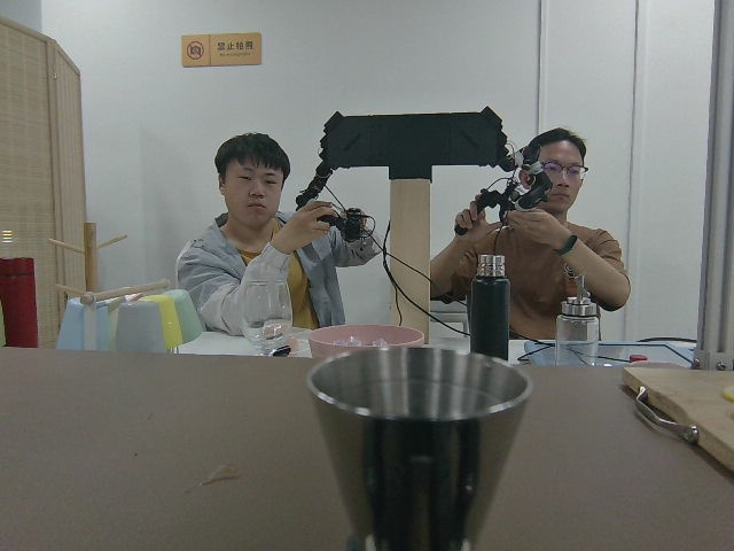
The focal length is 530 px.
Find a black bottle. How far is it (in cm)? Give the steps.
Location: (490, 286)
Edges: (469, 306), (508, 307)
Size in pixels = sqrt((508 - 469)^2 + (307 - 306)^2) = 39 px
Actual size: about 7.0 cm
Distance = focal length * actual size / size in pixels = 530 * 7.0 / 39 = 95.1 cm
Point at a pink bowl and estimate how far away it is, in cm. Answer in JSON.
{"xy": [342, 332], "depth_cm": 96.1}
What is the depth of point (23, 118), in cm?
170.7
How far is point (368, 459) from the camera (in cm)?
19.9
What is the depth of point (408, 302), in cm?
126.7
